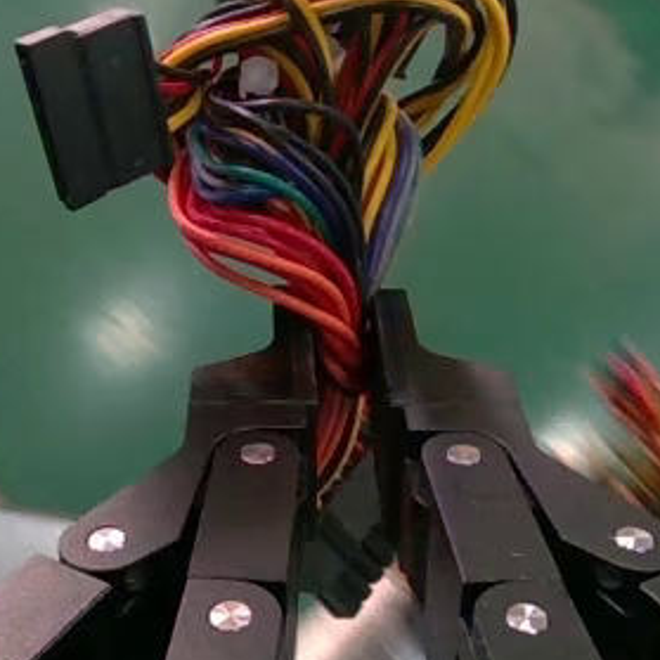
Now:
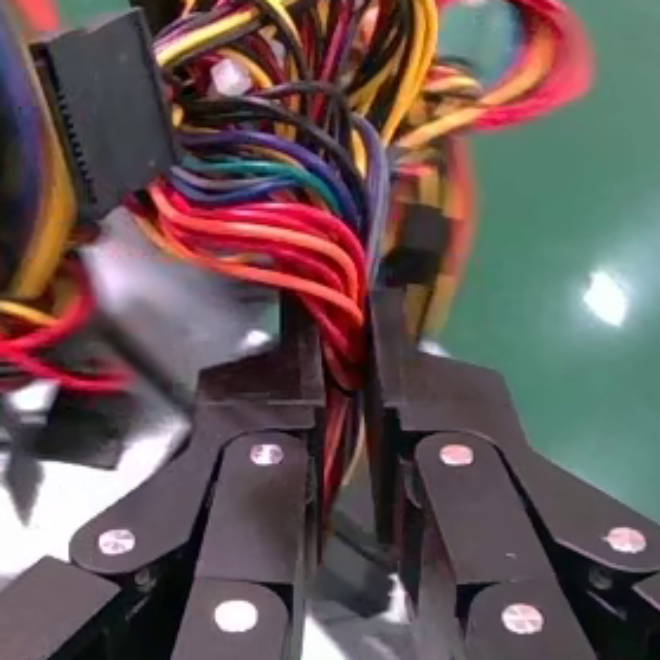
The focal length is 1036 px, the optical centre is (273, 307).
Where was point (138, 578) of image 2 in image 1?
on the gripper
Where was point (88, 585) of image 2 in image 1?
on the gripper
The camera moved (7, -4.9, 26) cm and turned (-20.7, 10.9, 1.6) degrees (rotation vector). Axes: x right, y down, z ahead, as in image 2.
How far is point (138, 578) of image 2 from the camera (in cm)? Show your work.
Same point in image 1: it moves with the camera, so can't triangulate
Depth ≈ 9.9 cm
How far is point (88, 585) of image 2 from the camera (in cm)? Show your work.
Same point in image 1: it moves with the camera, so can't triangulate
Depth ≈ 9.6 cm
